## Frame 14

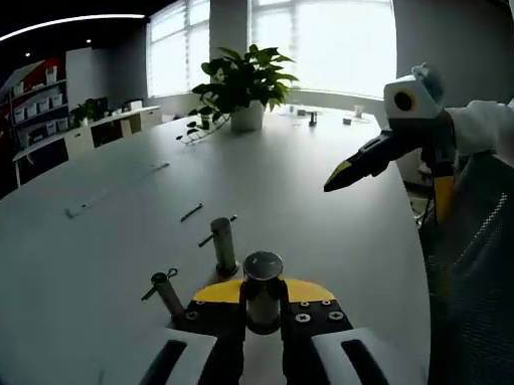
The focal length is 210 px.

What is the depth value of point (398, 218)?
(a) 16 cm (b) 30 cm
b
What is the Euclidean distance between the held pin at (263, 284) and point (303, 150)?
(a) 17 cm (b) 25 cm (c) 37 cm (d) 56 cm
d
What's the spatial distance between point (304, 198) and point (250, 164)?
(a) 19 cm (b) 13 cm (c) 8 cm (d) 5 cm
a
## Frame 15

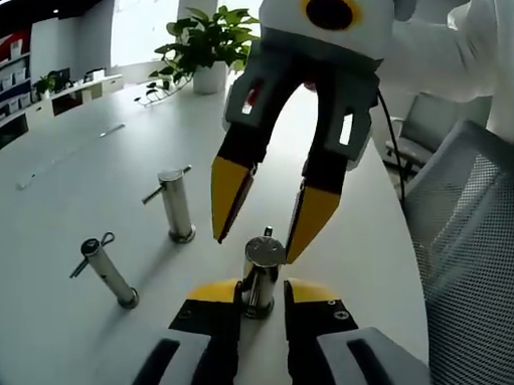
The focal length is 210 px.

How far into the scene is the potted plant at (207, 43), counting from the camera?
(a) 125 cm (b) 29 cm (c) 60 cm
c
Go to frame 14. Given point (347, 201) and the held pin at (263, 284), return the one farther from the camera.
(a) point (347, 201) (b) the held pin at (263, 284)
a
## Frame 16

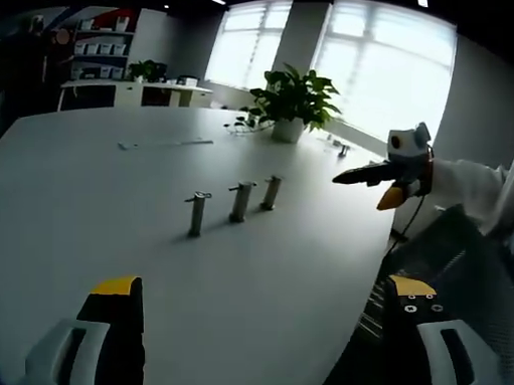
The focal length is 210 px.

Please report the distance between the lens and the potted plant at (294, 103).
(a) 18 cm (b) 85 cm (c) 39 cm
b
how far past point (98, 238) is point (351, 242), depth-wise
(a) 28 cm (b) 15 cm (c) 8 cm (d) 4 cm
b
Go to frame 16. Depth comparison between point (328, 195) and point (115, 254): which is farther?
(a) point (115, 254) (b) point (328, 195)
b
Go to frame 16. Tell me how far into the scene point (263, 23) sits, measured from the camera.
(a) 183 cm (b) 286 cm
b
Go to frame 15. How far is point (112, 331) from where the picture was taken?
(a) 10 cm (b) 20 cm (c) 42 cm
a
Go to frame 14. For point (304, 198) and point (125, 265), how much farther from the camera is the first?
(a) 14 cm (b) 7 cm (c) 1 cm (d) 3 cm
a
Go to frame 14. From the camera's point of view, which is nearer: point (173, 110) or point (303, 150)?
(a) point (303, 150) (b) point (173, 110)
a
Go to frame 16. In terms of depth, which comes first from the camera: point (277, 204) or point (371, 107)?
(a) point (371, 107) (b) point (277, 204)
b
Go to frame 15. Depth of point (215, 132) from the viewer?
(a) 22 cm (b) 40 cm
b
